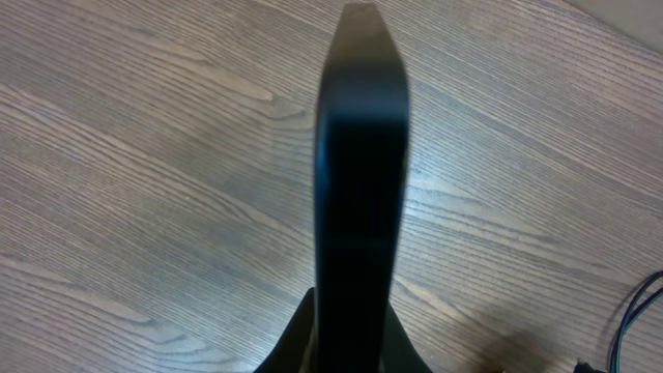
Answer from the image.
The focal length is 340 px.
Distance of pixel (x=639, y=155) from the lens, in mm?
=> 398
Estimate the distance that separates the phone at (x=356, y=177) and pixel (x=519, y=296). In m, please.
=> 0.430
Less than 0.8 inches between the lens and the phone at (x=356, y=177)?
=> No
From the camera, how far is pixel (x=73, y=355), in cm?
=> 36.6
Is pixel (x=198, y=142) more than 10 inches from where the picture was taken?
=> Yes
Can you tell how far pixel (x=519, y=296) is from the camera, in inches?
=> 15.4
